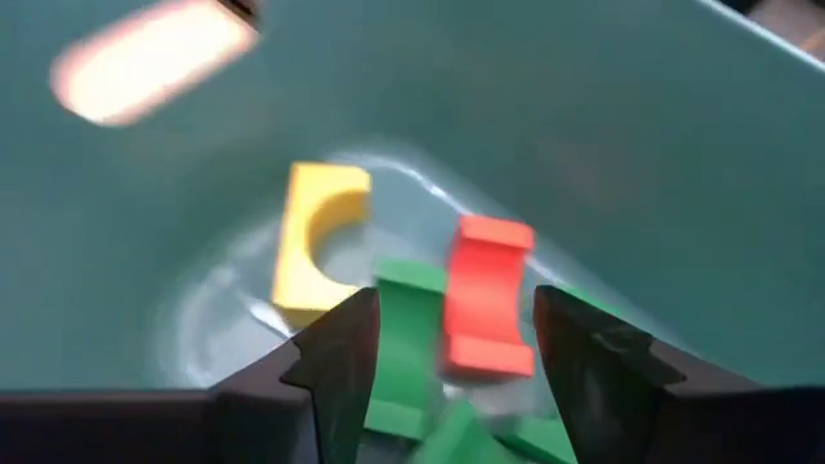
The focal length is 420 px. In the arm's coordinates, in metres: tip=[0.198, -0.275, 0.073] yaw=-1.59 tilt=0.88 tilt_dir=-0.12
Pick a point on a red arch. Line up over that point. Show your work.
Red arch: at (489, 313)
Spot straight below the gripper: (427, 352)
Gap right in the image: about 0.024 m
Gap up in the image: about 0.015 m
Image right, in the arm's axes = (cos(yaw), sin(yaw)) = (cos(-1.59), sin(-1.59)) = (-0.019, -1.000)
Image up, in the arm's axes = (-sin(yaw), cos(yaw)) = (1.000, -0.019)
Move = gap right * image right + gap up * image up = 0.024 * (-0.019, -1.000) + 0.015 * (1.000, -0.019) = (0.015, -0.024) m
Target = tip + move = (0.198, -0.275) + (0.015, -0.024) = (0.213, -0.299) m
Length of the move = sqrt(0.015^2 + (-0.024)^2) = 0.028 m
Lined up already (within 0.02 m)? 0.028 >= 0.02, so no
